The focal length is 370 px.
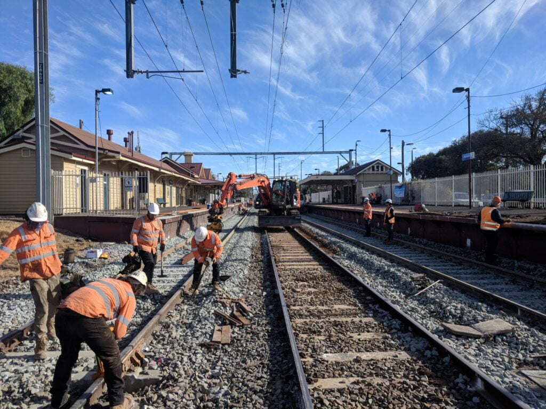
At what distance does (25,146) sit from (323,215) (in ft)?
90.9

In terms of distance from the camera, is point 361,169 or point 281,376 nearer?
point 281,376

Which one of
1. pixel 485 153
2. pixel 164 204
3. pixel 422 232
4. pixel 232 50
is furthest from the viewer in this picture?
pixel 485 153

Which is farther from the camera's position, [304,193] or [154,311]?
[304,193]

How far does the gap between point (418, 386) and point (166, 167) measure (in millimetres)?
28839

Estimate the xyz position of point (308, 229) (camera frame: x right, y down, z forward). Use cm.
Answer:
(209, 147, 2148)

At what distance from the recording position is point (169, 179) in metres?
31.8

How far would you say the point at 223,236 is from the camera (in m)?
17.5

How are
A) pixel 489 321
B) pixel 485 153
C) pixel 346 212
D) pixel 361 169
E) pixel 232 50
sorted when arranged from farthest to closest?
pixel 361 169 → pixel 485 153 → pixel 346 212 → pixel 232 50 → pixel 489 321

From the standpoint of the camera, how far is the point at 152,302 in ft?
21.5

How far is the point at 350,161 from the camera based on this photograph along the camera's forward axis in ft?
131

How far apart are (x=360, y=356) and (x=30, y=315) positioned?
17.0ft

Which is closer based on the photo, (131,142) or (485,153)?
(131,142)

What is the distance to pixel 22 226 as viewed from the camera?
4.45 meters

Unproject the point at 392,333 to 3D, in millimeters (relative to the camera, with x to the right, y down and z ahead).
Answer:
(1672, 1799, 5176)

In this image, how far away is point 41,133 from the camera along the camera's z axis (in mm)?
7773

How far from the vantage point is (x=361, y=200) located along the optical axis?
4441 cm

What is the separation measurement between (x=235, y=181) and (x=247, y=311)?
14.0 meters

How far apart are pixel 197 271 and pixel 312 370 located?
381 centimetres

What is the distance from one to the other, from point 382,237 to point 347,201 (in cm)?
3651

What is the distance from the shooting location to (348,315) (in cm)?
598

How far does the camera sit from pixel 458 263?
33.1 ft

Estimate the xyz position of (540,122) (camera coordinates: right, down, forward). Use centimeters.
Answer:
(2211, -681, 3064)
